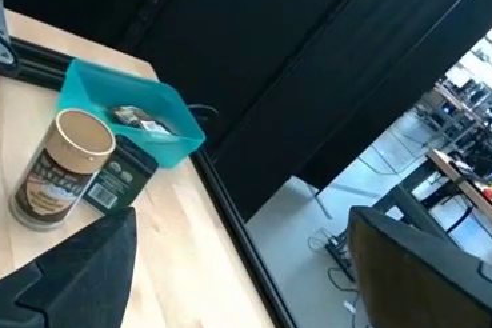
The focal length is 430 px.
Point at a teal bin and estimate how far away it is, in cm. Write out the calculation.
Pixel: (100, 88)
Edge pixels: (68, 70), (199, 145)
Apparent size = √((199 − 68)² + (145 − 70)²) = 151 px
Actual size ≈ 19.8 cm
Distance from the camera = focal length × actual size ÷ apparent size = 430 × 19.8 ÷ 151 = 56.4 cm
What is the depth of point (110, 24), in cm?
132.0
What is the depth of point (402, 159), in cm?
454.8
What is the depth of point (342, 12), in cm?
145.5
